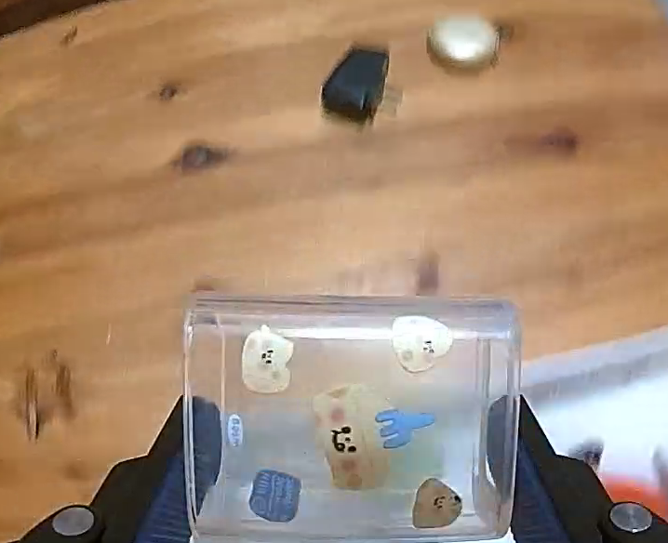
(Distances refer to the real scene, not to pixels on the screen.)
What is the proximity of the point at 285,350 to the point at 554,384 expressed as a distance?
0.220 metres

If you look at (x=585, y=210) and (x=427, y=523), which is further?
(x=585, y=210)

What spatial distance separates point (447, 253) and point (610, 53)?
9.20 inches

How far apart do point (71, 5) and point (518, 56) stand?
101.2cm

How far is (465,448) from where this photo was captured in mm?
95

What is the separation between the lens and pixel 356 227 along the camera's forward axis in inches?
14.16

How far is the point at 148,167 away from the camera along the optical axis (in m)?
0.386

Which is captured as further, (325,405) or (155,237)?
(155,237)

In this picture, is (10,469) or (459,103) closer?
(10,469)

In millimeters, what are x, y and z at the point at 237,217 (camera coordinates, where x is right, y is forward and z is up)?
(-63, 367, 35)

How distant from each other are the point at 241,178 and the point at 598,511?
0.334 metres

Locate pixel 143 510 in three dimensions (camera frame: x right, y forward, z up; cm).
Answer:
(-2.9, 7.9, -3.7)

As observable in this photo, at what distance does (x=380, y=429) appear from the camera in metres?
0.095

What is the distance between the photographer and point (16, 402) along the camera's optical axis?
0.329 m

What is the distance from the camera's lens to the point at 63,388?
33.2 centimetres

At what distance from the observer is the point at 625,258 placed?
0.340 meters

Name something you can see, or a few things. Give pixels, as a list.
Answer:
- clear box (350, 420)

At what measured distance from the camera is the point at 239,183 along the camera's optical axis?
1.234ft
